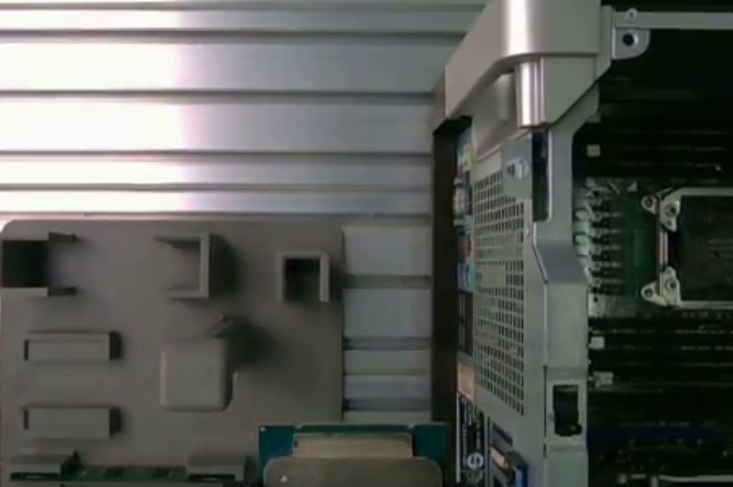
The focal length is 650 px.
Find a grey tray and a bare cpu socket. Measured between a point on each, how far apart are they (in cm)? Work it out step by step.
Grey tray: pixel (186, 379), depth: about 27.1 cm
Bare cpu socket: pixel (715, 245), depth: about 39.6 cm
Difference across the image: about 30.8 cm
Depth difference = 39.6 - 27.1 = 12.5 cm
Straight-line distance = sqrt(difference across the image^2 + depth difference^2) = sqrt(30.8^2 + 12.5^2) = 33.2 cm
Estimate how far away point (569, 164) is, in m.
0.264
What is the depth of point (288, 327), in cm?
41.2
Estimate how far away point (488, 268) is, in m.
0.332
